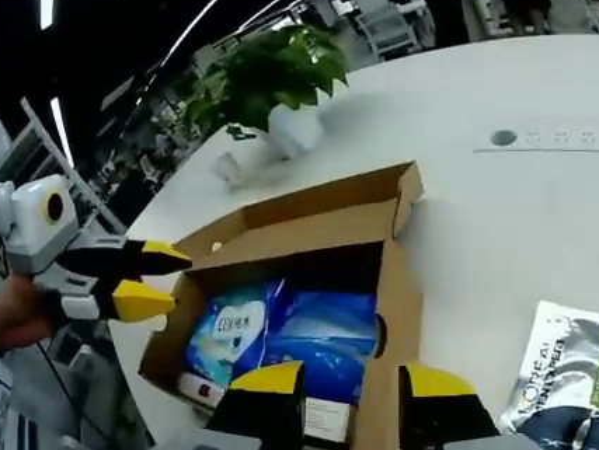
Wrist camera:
Query: Point (x=202, y=244) or point (x=149, y=438): which one is farther away from the camera? Tell me briefly.
Result: I think point (x=149, y=438).
Query: Checking: how far is point (x=139, y=290) from my camera right now? Tell me briefly.
Result: Roughly 19.6 cm from the viewpoint.
Query: Estimate how far point (x=581, y=324) lies from point (x=139, y=290) in the physical scene. Tell me briefly.
Result: They're about 33.9 cm apart.
Query: What's the camera's distance to point (x=406, y=232)? Tell me briefly.
Result: Roughly 32.8 cm from the viewpoint.
Query: the depth at point (x=237, y=279)? Tell me briefly.
Result: About 33.6 cm.
Query: From this vantage point, how far off is point (x=365, y=328)? Tell me briefly.
Result: That's 20.7 cm.
Query: distance camera point (x=581, y=324)
Tell me briefly.
Result: Point (x=581, y=324) sits about 14.1 cm away.
